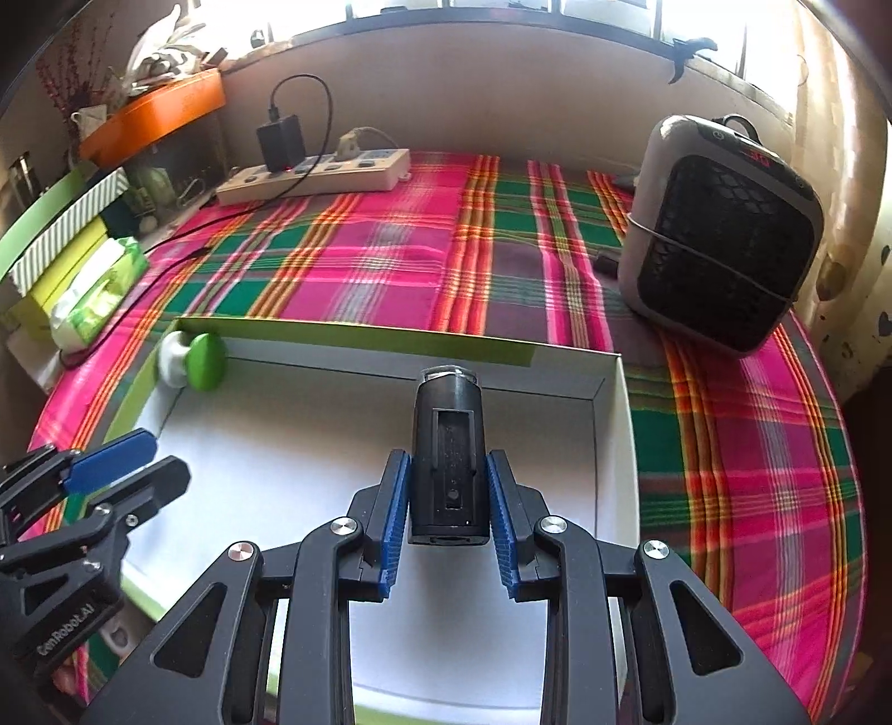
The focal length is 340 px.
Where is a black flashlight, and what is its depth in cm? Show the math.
Position in the image: (450, 489)
Opposite edges: (413, 455), (484, 455)
Size in pixels = 484 - 413 = 71 px
Actual size ≈ 2.4 cm
Depth = focal length * actual size / size in pixels = 340 * 2.4 / 71 = 11.5 cm
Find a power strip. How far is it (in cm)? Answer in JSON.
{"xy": [379, 169], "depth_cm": 29.2}
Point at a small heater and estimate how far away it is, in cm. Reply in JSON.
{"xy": [713, 227], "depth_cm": 12.1}
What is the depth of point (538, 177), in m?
0.33
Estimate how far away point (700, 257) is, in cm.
13.6
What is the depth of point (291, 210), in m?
0.30
